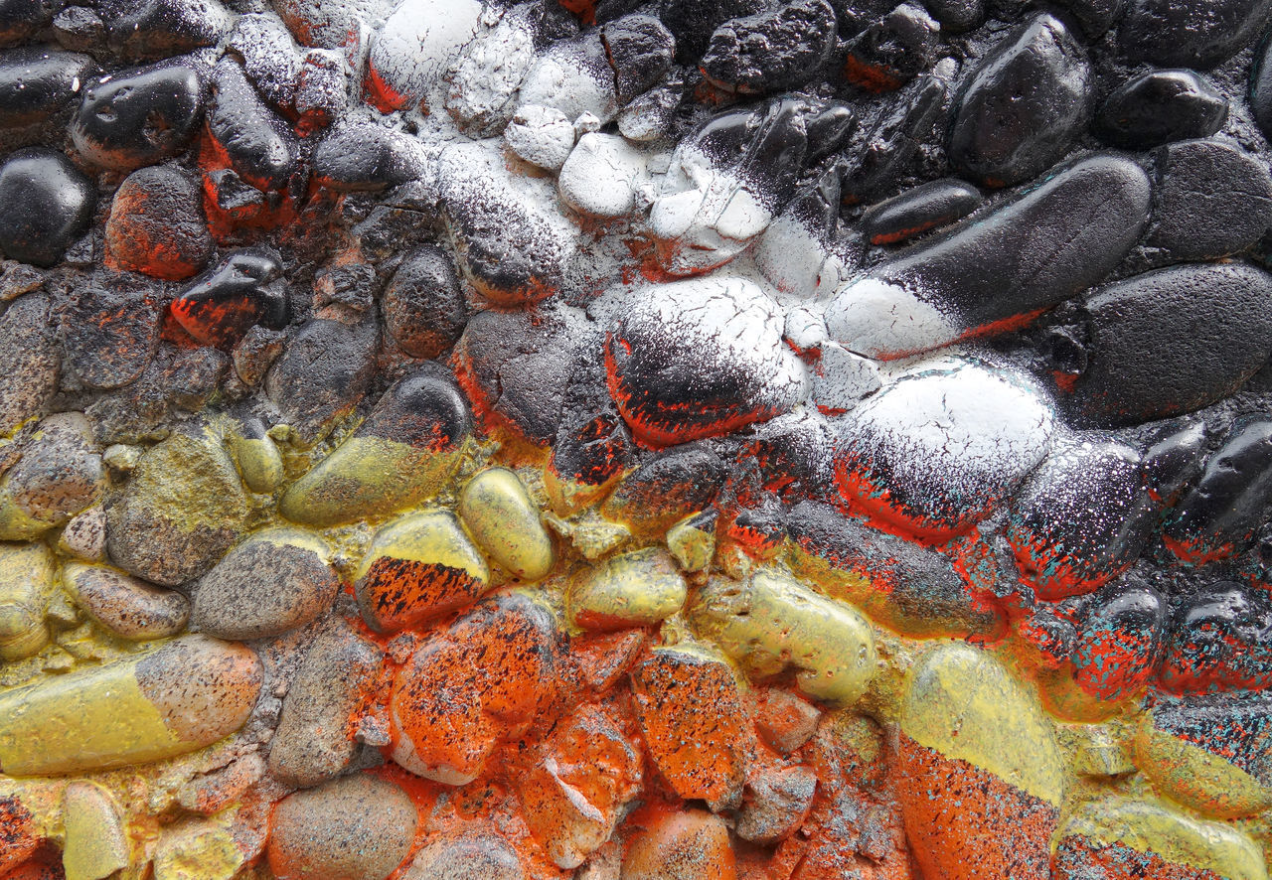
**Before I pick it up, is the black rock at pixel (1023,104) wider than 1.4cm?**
yes

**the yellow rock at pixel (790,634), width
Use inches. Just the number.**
0.7

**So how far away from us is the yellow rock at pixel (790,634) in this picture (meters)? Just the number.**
0.231

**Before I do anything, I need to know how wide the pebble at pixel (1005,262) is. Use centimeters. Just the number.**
2.3

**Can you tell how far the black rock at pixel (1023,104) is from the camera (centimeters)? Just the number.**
22.6

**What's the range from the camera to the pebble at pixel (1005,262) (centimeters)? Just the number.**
23.1

